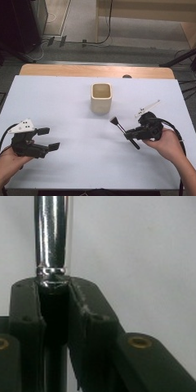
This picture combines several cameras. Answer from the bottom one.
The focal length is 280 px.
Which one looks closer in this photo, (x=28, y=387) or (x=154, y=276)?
(x=28, y=387)

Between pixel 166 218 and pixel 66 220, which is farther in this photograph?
pixel 166 218

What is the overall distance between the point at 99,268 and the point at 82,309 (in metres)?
0.088

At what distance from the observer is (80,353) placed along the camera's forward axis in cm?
7.7

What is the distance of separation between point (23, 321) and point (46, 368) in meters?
0.027

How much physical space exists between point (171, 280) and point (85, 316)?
0.304ft

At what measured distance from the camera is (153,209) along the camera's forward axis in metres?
0.169

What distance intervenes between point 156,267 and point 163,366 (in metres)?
0.098

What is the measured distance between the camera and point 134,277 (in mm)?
159

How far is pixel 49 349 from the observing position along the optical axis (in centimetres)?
8.6

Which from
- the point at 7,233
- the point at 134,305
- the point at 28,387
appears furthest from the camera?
the point at 7,233

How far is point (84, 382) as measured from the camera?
0.078 metres

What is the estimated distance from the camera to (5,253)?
0.563 feet

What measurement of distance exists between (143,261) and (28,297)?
0.095m

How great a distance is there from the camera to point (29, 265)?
0.168 m

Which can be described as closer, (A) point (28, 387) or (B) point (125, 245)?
(A) point (28, 387)

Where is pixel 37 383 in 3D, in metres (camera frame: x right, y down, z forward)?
(-0.016, 0.025, 0.073)

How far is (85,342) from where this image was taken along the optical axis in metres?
0.074

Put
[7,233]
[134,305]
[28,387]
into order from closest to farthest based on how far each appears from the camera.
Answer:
[28,387], [134,305], [7,233]

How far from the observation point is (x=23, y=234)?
0.571ft

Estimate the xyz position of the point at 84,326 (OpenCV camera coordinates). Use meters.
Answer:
(-0.004, 0.009, 0.074)

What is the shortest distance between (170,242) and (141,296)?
0.034 meters

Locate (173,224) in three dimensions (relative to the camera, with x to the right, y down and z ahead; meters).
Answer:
(0.039, -0.038, 0.165)
